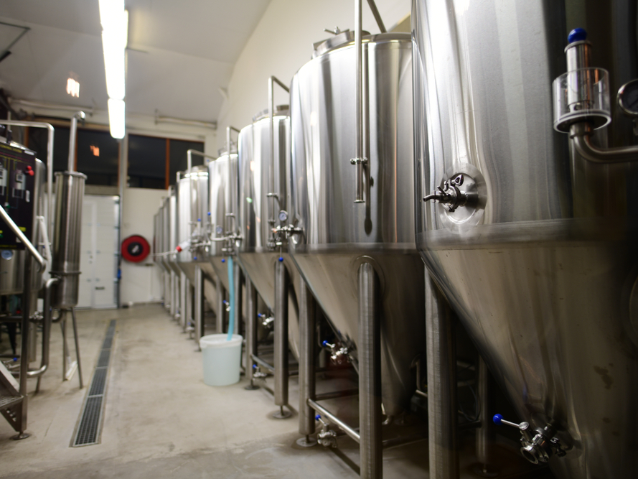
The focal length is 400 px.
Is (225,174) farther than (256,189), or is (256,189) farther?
(225,174)

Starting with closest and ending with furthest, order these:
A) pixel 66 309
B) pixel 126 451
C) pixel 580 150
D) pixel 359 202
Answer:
pixel 580 150 < pixel 359 202 < pixel 126 451 < pixel 66 309

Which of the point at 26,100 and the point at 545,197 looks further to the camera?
the point at 26,100

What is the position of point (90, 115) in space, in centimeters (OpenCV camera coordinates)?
(-473, -256, 835)

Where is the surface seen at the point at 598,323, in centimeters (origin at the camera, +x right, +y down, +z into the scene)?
(53, 16, 75)

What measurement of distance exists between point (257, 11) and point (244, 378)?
460 cm

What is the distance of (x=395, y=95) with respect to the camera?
146 centimetres

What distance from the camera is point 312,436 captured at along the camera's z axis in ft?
6.81

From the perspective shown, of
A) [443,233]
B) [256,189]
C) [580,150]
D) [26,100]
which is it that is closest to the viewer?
[580,150]

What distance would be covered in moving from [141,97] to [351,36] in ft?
25.0

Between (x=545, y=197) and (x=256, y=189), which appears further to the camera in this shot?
(x=256, y=189)

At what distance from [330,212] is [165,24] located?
18.3 feet

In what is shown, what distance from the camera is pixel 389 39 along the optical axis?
1497mm

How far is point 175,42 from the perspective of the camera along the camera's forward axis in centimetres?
625

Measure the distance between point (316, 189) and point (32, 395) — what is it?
8.83ft

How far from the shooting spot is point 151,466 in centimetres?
184

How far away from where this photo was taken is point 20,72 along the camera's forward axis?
641cm

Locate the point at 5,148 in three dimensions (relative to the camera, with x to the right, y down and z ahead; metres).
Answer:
(-2.23, -0.65, 2.88)

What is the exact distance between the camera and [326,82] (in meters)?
1.64

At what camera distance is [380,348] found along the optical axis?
148 centimetres

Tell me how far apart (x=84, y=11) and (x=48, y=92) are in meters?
2.75

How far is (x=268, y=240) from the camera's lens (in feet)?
8.03

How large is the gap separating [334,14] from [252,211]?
166 cm
